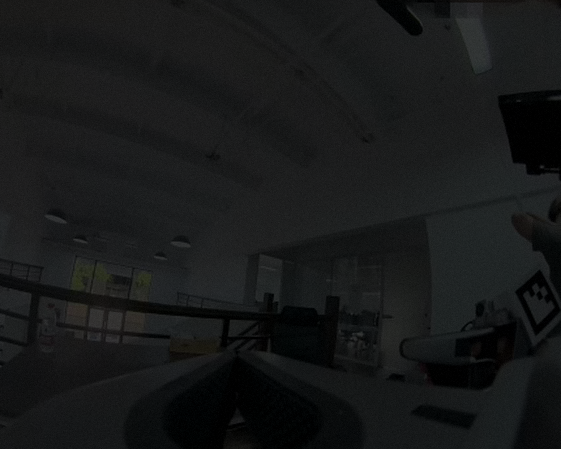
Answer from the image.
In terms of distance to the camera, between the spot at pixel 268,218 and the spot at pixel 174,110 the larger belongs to the spot at pixel 268,218.
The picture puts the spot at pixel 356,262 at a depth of 4.73 m.
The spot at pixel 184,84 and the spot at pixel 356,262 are 4.89 m apart.
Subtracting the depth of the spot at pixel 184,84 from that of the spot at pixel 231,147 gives 1.28 m.
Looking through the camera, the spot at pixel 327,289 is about 5.03 m away.
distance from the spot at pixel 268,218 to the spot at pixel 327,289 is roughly 2.51 m
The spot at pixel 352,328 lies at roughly 4.31 m from the camera.
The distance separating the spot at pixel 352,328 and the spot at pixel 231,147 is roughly 4.77 m.
